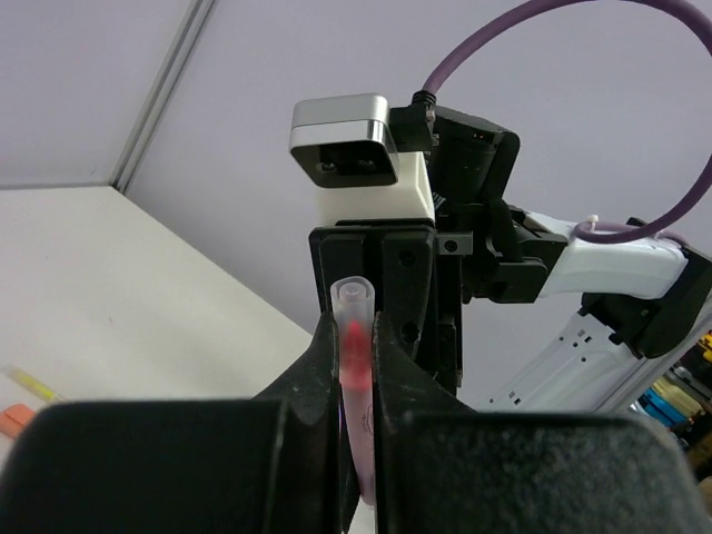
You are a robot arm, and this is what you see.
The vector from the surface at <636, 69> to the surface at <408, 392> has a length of 0.798 meters.
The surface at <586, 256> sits 0.357 meters from the camera.
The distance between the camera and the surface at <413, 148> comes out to 0.192 meters.
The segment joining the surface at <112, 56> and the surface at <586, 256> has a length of 0.757 meters.
